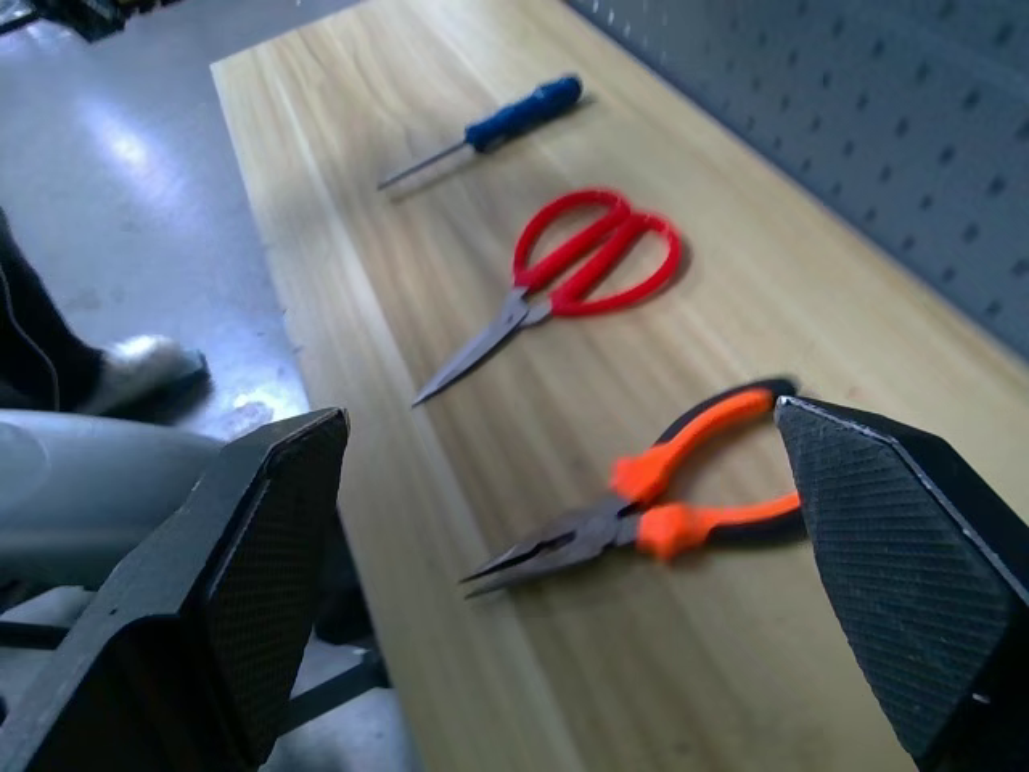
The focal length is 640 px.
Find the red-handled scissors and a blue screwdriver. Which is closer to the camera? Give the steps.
Red-handled scissors: pixel (608, 240), depth ~ 34.7 cm
Blue screwdriver: pixel (555, 97), depth ~ 42.6 cm
Depths: 34.7 < 42.6
Closer to the camera: red-handled scissors
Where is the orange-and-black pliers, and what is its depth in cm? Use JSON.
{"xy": [669, 529], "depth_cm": 24.5}
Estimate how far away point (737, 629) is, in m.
0.227
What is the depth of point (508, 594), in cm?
25.1
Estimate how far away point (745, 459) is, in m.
0.263
